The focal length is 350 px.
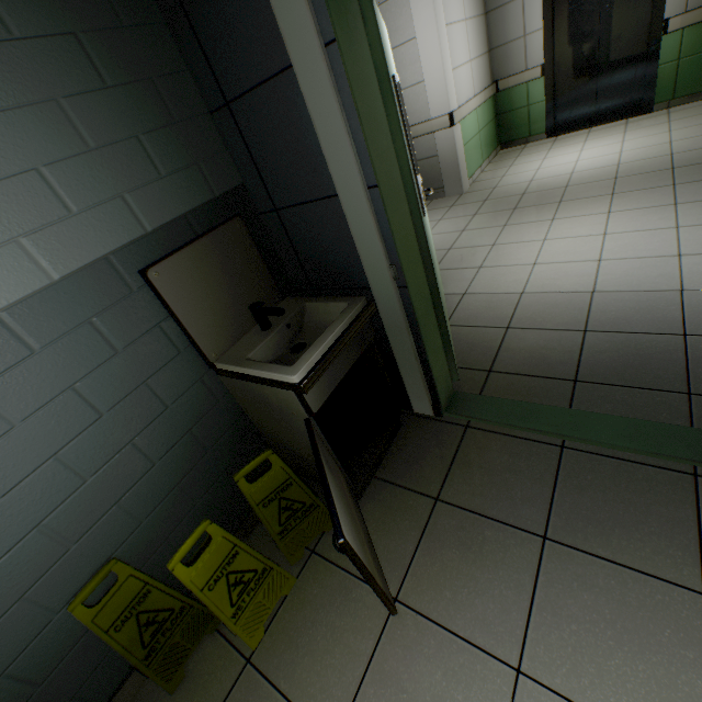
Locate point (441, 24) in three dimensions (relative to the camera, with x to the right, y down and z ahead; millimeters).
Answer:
(1174, -4234, 4555)

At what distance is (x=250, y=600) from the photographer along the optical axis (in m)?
1.57

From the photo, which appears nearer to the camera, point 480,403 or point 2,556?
point 2,556

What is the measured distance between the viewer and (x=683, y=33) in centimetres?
495

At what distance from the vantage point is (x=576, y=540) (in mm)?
1491

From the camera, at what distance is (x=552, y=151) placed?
5.77 m

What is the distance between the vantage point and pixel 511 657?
1279 mm

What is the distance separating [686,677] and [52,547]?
2219 mm

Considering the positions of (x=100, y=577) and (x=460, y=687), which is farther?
(x=100, y=577)

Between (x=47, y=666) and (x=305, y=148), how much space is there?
2313 mm

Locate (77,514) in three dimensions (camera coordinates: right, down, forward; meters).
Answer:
(-1.08, 0.65, 1.38)

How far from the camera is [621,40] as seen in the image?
5.36 metres

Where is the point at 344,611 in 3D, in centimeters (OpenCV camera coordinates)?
(-3, 117, 158)

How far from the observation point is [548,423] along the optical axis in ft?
6.32

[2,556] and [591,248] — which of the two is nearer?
[2,556]

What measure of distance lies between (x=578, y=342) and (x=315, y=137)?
81.4 inches

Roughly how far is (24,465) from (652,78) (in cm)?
840

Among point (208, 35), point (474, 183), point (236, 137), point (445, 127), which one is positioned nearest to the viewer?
point (208, 35)

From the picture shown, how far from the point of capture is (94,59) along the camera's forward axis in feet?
4.29

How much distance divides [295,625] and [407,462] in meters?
0.96

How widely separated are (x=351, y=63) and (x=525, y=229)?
3.29 meters

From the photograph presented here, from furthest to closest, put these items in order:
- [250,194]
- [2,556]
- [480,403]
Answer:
[480,403] → [250,194] → [2,556]

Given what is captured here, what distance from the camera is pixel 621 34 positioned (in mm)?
5320
